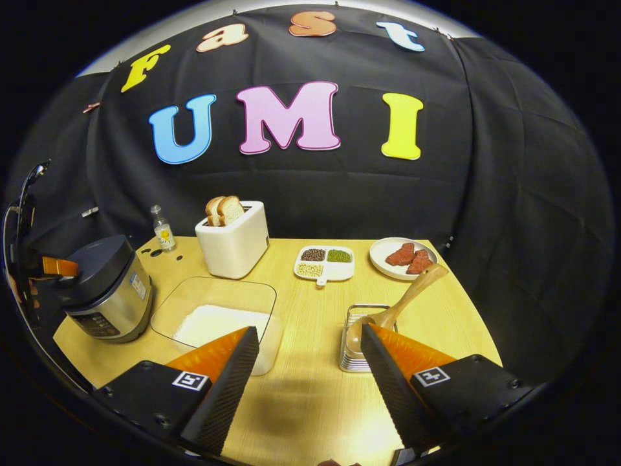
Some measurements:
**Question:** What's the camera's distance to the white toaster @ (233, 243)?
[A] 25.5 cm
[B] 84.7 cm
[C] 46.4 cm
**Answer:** [C]

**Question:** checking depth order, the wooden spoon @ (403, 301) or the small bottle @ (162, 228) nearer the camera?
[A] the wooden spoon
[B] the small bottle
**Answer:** [A]

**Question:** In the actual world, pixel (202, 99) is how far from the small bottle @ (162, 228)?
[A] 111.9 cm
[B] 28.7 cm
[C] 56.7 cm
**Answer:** [C]

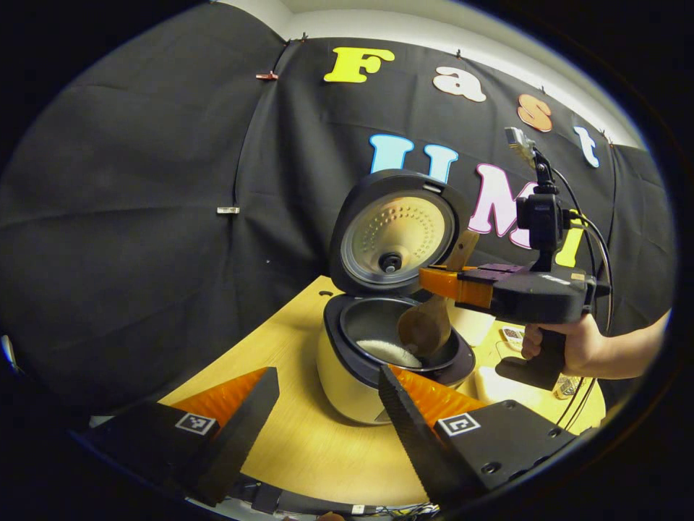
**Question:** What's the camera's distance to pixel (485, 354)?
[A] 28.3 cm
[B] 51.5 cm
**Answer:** [B]

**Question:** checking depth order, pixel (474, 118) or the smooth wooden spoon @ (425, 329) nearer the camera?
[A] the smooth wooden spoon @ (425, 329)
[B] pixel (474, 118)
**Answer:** [A]

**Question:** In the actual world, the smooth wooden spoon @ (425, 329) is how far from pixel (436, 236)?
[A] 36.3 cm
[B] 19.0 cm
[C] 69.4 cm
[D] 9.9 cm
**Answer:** [B]

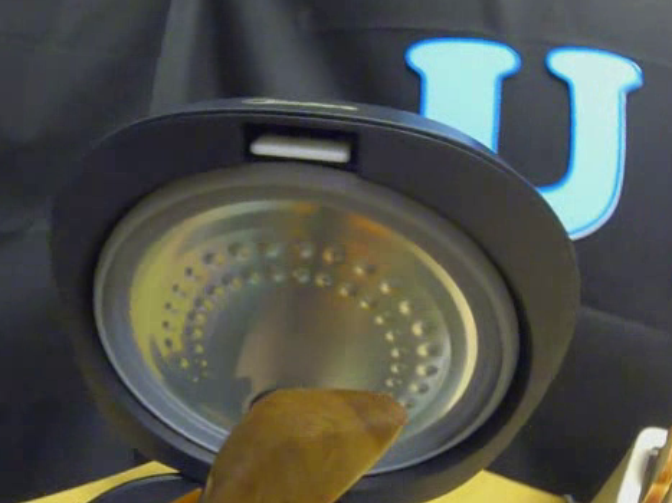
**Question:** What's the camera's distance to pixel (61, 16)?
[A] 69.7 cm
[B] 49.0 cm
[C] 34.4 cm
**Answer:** [A]

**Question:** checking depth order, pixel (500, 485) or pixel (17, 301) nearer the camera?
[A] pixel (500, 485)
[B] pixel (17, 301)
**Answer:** [A]

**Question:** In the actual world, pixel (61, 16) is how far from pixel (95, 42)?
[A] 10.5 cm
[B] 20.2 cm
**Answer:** [A]

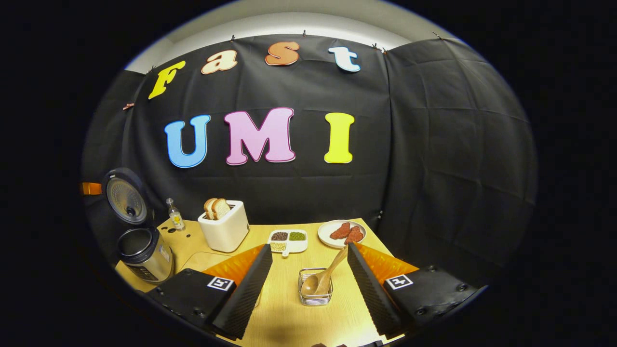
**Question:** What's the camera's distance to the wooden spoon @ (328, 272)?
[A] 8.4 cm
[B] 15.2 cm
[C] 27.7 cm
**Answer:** [C]

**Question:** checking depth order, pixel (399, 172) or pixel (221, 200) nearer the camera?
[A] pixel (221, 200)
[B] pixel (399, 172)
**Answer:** [A]

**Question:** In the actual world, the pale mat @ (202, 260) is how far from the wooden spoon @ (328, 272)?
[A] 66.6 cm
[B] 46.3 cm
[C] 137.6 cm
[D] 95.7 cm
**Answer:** [B]

